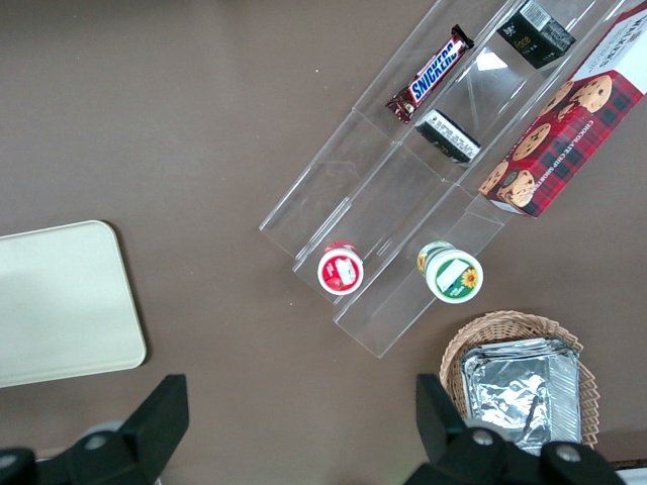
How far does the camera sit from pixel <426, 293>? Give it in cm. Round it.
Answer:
About 55 cm from the camera.
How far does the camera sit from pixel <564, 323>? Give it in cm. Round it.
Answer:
About 64 cm from the camera.
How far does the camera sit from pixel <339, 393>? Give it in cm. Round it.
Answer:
About 67 cm from the camera.
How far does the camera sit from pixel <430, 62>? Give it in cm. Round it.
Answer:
About 47 cm from the camera.
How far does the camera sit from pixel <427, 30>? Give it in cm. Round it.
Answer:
About 56 cm from the camera.
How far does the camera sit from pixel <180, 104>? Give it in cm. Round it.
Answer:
About 60 cm from the camera.
